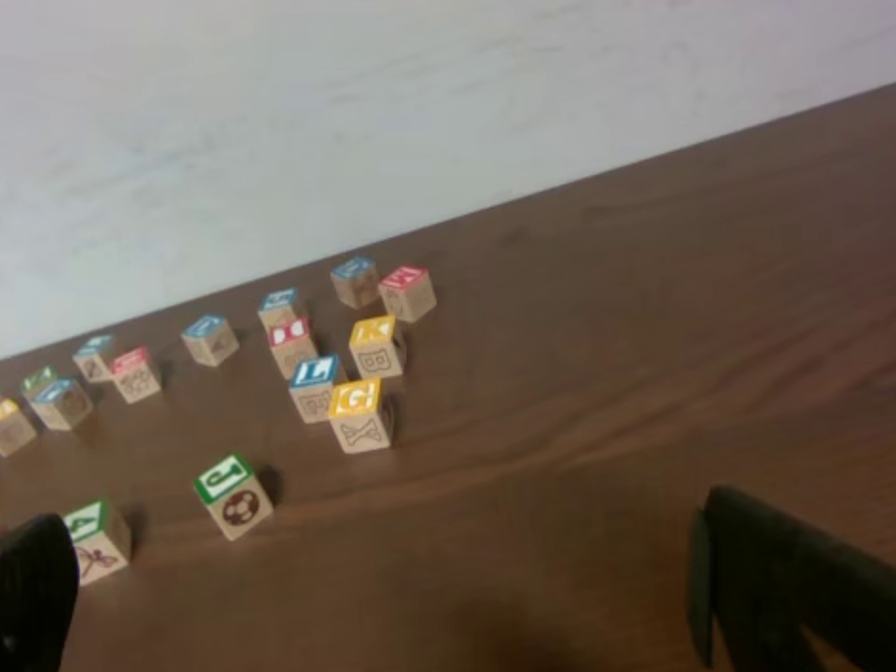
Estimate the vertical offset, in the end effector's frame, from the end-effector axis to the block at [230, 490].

down 141 mm

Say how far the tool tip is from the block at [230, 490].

about 249 mm

